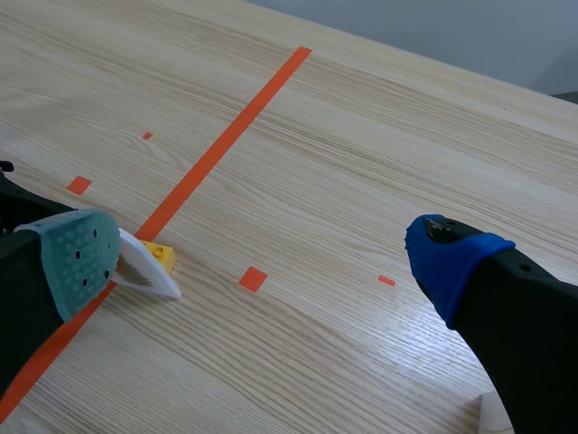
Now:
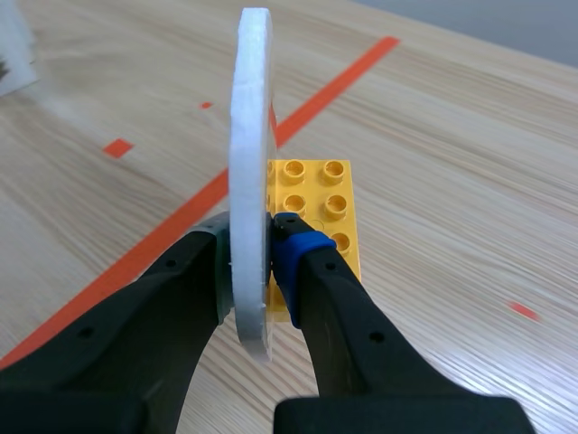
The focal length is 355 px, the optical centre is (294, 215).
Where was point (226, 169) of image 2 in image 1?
[169, 194]
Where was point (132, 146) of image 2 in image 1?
[90, 181]
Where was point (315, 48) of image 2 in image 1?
[238, 66]
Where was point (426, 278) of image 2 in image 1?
[320, 265]
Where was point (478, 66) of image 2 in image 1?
[376, 71]
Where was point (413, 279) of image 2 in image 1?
[310, 267]
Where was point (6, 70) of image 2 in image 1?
out of view
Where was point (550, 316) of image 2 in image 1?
[403, 281]
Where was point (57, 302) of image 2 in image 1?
hidden
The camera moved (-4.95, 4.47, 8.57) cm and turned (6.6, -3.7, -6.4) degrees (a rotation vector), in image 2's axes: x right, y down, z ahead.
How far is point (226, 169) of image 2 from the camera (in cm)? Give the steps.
Same point in image 1: (169, 194)
Lens distortion: small
Corrected for the turn = (169, 194) rotated by (-6.6, 3.7, 6.4) degrees = (195, 223)
Shift in y = 223 − 169 = 54 px
Pixels from centre = 223 − 215 = 8 px
Depth = (focal length × move down − pixels from centre × move ahead) ÷ shift = (355 × 4.47 − 8 × 8.57) ÷ 54 = (1586.85 − 68.56) ÷ 54 = 1518.29 ÷ 54 = 28.1 cm
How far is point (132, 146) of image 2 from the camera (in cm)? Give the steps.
Same point in image 1: (90, 181)
Lens distortion: small
Corrected for the turn = (90, 181) rotated by (-6.6, 3.7, 6.4) degrees = (123, 202)
Shift in y = 202 − 146 = 56 px
Pixels from centre = 202 − 215 = -13 px
Depth = (focal length × move down − pixels from centre × move ahead) ÷ shift = (355 × 4.47 − (-13) × 8.57) ÷ 56 = (1586.85 − (-111.41)) ÷ 56 = 1698.26 ÷ 56 = 30.3 cm
